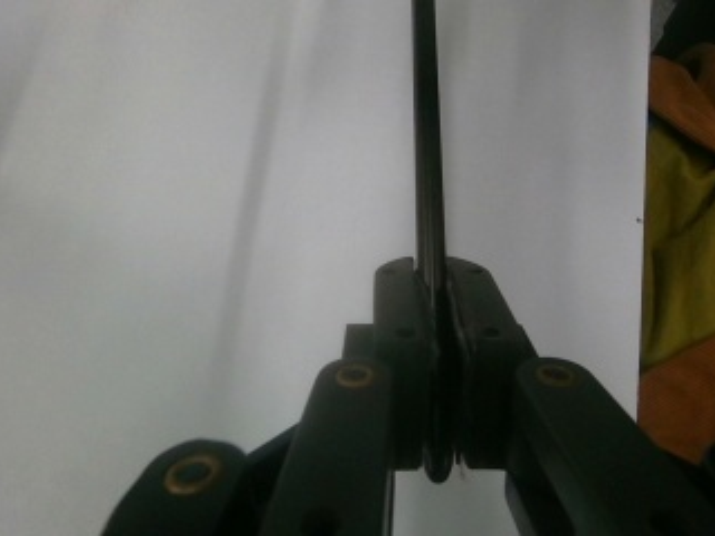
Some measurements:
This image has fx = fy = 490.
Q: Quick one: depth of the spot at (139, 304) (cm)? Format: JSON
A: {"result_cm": 17.2}
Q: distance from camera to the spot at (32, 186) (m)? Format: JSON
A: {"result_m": 0.181}
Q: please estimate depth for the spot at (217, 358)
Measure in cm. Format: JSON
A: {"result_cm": 16.9}
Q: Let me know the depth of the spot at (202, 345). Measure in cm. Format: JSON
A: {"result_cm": 17.0}
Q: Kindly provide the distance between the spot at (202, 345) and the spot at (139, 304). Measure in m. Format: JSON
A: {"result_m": 0.026}
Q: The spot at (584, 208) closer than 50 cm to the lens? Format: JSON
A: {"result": true}
